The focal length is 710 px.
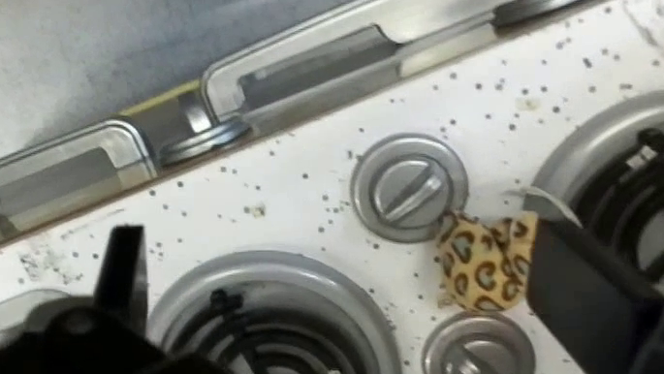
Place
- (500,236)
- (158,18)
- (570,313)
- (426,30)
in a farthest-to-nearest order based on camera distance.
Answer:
(158,18) > (426,30) > (500,236) > (570,313)

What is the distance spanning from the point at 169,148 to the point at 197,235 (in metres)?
0.06

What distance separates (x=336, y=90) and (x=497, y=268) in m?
0.15

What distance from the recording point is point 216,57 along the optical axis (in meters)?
0.93

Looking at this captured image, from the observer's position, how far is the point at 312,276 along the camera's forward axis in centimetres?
35.9

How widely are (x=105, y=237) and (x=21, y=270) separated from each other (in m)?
0.05

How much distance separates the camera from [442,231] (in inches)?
13.47

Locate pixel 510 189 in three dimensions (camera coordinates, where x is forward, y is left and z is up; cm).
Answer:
(35.5, -8.3, -0.1)

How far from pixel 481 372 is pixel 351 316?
0.07 m

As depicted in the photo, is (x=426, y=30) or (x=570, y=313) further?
(x=426, y=30)

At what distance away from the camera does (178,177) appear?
353mm

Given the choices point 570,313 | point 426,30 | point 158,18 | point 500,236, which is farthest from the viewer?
point 158,18

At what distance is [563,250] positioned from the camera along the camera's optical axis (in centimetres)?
15.6

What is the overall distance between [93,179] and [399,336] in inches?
9.67

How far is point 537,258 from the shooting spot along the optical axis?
0.17 m

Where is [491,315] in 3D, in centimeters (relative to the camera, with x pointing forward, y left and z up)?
(37.1, -7.8, -6.4)

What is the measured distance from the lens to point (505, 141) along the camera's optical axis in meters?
0.35

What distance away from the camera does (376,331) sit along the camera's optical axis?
14.35 inches

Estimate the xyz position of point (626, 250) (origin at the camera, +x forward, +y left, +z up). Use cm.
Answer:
(34.6, -13.1, -2.8)

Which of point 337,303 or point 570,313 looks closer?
point 570,313

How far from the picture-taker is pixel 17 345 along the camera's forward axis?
10.6cm

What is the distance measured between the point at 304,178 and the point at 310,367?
96 millimetres

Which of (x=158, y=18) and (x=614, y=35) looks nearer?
(x=614, y=35)
